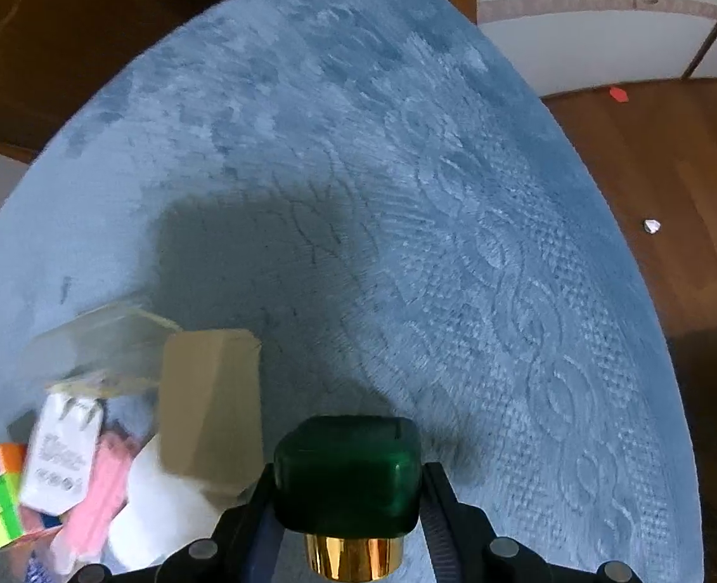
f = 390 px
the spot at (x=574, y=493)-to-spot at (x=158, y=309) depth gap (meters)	0.052
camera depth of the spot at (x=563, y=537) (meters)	0.104
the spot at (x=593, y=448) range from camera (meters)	0.107
